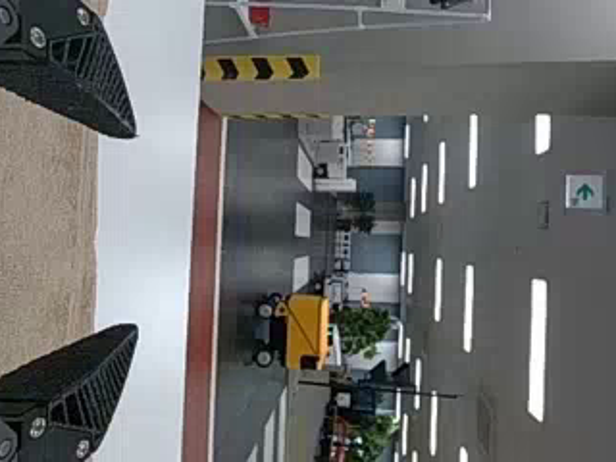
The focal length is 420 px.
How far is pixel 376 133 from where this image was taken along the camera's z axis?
13.388m

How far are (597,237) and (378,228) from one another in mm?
11204

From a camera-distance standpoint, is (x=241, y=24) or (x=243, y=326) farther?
(x=243, y=326)

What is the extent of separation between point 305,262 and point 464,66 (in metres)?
6.191

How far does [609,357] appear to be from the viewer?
2.763 m

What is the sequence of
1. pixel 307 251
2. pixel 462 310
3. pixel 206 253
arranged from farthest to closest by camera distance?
pixel 307 251 > pixel 462 310 > pixel 206 253

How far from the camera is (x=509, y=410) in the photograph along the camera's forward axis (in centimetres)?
452.1

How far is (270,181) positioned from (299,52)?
2.960 meters

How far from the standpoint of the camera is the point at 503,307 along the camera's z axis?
4.852 metres

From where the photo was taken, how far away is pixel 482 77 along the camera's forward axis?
2.190m

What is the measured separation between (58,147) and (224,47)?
2.083 m

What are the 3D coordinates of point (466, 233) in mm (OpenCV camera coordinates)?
(2496, 44, 6640)

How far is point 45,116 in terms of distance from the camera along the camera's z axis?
0.298m

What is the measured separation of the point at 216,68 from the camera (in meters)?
2.232

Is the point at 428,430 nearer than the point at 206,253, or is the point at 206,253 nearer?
the point at 206,253

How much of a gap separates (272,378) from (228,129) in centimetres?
333.8

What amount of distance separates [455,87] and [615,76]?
29.39 inches

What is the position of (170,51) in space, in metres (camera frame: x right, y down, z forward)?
(-0.166, -0.217, 0.495)

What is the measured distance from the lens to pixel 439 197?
28.353ft

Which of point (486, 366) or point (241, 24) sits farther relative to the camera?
point (486, 366)

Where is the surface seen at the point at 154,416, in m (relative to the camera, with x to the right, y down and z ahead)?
(-0.185, 0.224, 0.497)

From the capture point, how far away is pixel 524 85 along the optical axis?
2262mm

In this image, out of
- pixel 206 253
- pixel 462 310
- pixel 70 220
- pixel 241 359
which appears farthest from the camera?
pixel 462 310
